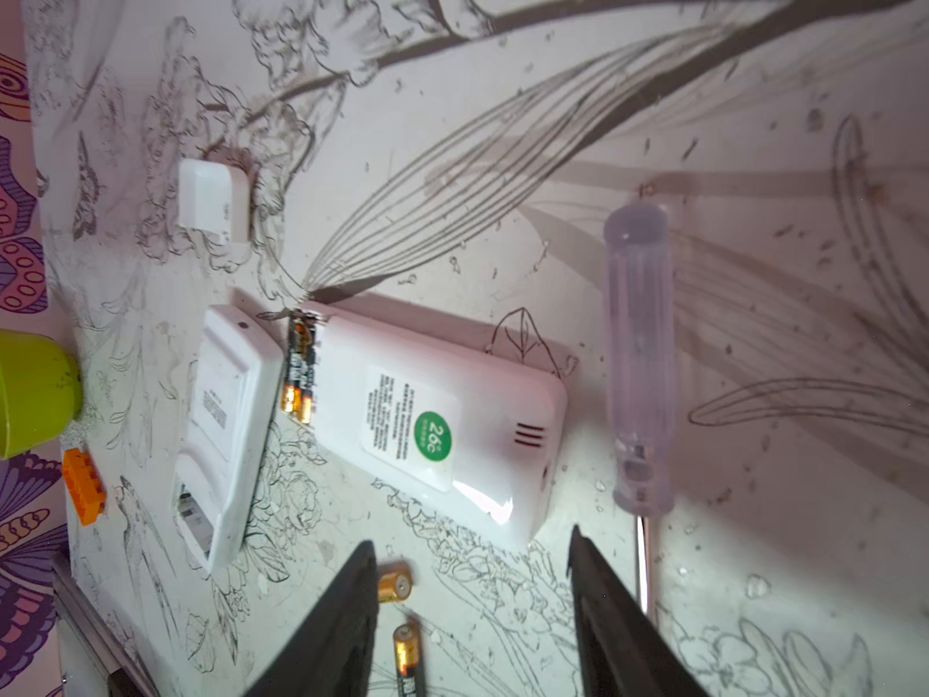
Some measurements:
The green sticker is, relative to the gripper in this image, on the left.
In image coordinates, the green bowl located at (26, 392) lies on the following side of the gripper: left.
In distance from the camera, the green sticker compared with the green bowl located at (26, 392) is closer.
